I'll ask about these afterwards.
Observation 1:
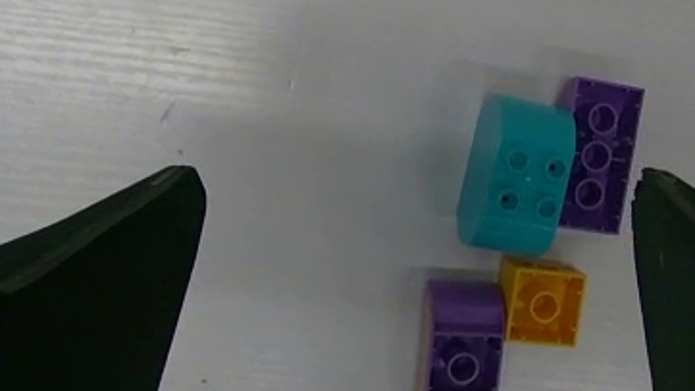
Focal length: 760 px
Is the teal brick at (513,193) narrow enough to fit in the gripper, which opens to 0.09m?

Yes.

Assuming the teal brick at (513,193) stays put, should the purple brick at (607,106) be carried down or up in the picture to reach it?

Down.

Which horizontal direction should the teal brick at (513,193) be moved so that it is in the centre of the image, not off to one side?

Left.

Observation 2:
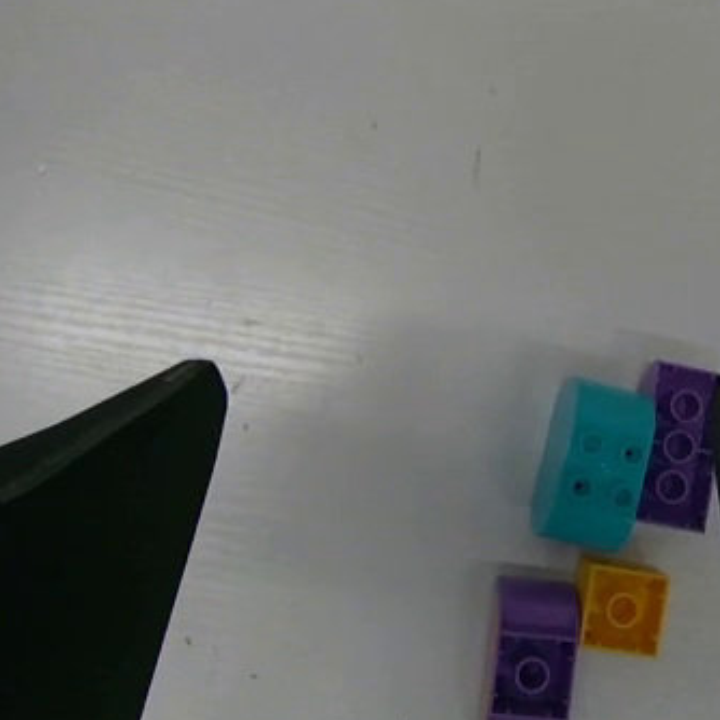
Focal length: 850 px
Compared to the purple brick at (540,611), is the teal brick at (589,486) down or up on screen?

Up.

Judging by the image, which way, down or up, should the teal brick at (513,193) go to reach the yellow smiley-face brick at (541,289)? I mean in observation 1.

Down.

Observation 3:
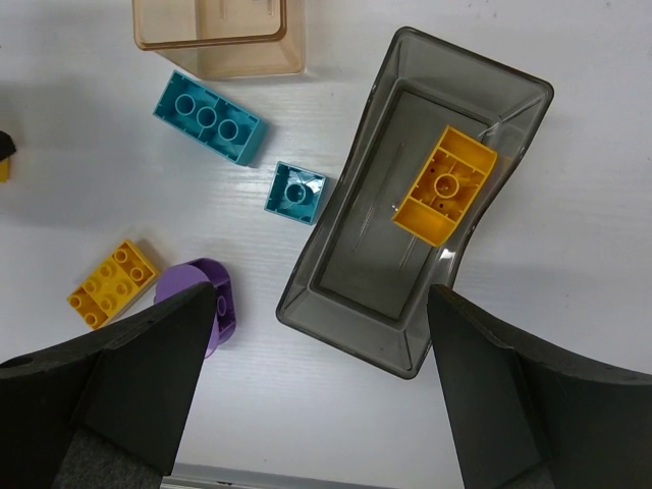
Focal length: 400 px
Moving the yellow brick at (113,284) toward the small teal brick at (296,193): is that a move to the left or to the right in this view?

Right.

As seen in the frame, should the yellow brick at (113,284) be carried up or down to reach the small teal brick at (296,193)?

Up.

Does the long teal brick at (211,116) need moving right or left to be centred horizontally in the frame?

Right.

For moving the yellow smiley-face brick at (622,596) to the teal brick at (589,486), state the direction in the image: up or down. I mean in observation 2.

Up.

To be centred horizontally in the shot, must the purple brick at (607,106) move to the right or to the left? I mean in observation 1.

Left.

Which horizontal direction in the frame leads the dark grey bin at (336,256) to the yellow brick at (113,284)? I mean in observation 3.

Left.

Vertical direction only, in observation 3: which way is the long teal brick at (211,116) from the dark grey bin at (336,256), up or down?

Up.

